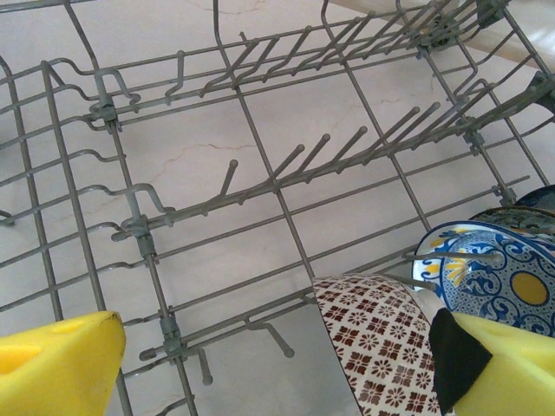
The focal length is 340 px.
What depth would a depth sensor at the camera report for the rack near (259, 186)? 264mm.
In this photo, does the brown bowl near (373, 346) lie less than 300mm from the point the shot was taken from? Yes.
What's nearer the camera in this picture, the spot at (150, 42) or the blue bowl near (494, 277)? The blue bowl near (494, 277).
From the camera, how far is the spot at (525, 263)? 232mm.
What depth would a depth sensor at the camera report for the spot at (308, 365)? 267mm.
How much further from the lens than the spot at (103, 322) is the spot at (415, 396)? 68mm.
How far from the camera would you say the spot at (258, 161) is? 319mm.
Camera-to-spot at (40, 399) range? 63mm.
